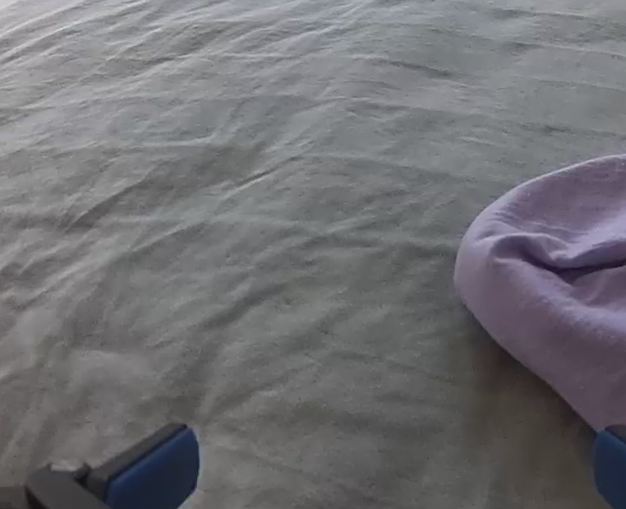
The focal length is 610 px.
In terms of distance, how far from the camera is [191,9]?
1.614 ft

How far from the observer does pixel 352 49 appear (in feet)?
1.34

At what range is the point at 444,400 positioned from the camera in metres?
0.21

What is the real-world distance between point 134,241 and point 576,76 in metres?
0.30

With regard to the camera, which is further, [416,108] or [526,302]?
[416,108]

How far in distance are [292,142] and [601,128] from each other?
0.589 feet

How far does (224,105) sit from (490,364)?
9.10 inches

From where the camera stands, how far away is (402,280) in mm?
254

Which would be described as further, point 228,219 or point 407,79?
point 407,79

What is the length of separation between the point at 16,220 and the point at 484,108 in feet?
0.90

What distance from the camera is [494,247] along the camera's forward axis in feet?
0.73

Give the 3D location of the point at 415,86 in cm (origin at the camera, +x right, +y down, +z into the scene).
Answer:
(6.2, -10.5, 37.1)

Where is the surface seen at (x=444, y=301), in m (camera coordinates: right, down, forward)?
(0.053, 0.019, 0.245)

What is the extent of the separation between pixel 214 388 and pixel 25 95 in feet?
1.04

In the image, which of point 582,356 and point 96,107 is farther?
point 96,107

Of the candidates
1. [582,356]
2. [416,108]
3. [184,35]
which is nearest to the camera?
[582,356]

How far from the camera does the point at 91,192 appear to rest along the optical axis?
0.32m

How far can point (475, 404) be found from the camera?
0.694 feet

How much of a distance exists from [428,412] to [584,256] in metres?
0.08

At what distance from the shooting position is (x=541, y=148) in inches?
12.37

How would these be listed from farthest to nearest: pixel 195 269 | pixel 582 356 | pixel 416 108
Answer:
pixel 416 108 → pixel 195 269 → pixel 582 356

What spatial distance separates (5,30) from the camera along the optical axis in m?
0.53

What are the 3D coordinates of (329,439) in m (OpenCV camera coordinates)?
(0.005, 0.063, 0.204)
